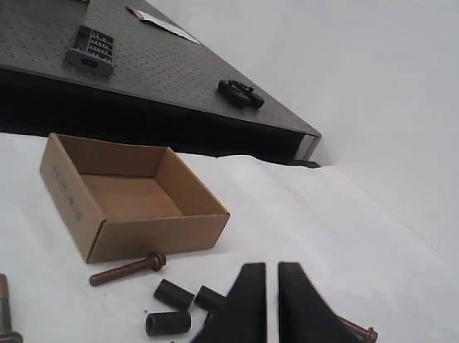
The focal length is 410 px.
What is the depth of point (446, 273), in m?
0.75
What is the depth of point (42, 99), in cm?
55.2
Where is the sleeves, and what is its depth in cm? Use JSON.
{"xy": [173, 293], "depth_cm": 36.6}
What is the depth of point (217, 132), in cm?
78.3
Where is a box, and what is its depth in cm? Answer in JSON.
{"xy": [92, 240], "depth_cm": 36.1}
